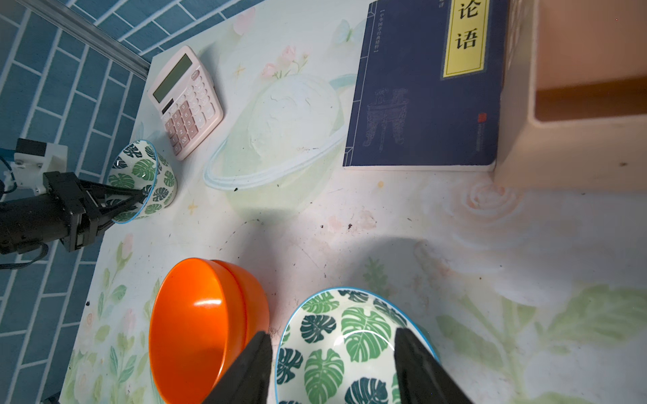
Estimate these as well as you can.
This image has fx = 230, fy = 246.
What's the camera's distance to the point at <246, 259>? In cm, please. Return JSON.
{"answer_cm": 28.4}
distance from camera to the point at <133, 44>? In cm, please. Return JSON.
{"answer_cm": 54.6}
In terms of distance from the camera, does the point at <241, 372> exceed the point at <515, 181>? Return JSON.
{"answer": false}
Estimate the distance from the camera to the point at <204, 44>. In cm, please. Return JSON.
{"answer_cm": 44.8}
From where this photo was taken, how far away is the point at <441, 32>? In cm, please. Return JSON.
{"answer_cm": 21.7}
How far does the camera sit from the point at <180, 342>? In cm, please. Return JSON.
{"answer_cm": 22.8}
